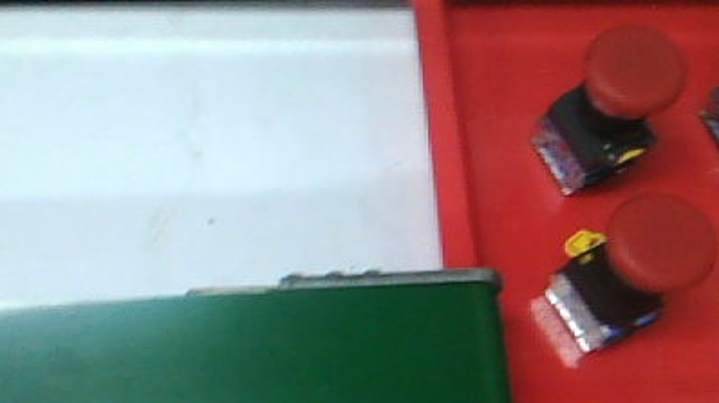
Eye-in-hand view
<question>Estimate the camera's range to the red button near <636, 73>. (in m)</question>
<answer>0.334</answer>
<question>open gripper how much for the red button near <636, 73>? (in m)</question>
<answer>0.036</answer>
